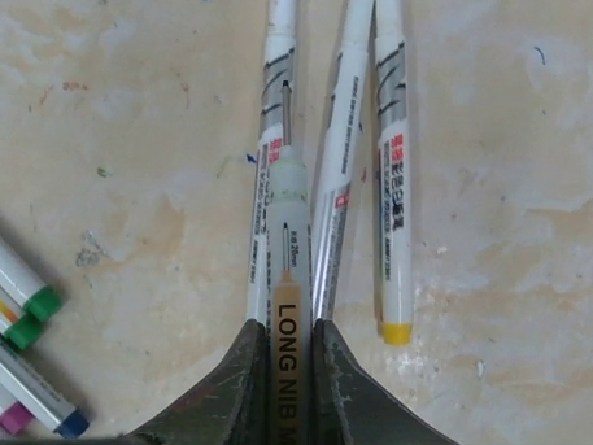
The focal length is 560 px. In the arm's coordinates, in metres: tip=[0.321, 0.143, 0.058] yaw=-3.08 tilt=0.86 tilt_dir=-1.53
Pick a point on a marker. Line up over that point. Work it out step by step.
Marker: at (286, 227)
Spot straight below the gripper: (295, 332)
Gap right in the picture ≈ -0.003 m
Gap up in the picture ≈ 0.027 m
Picture right, in the arm's axes = (cos(yaw), sin(yaw)) = (cos(-3.08), sin(-3.08)) = (-0.998, -0.062)
Picture up, in the arm's axes = (-sin(yaw), cos(yaw)) = (0.062, -0.998)
Move = gap right × picture right + gap up × picture up = -0.003 × (-0.998, -0.062) + 0.027 × (0.062, -0.998) = (0.005, -0.027) m
New position = tip + move = (0.321, 0.143) + (0.005, -0.027) = (0.326, 0.116) m
Length of the move = √(0.005² + (-0.027)²) = 0.027 m
Lined up before moving (within 0.02 m)? 0.027 ≥ 0.02, so no
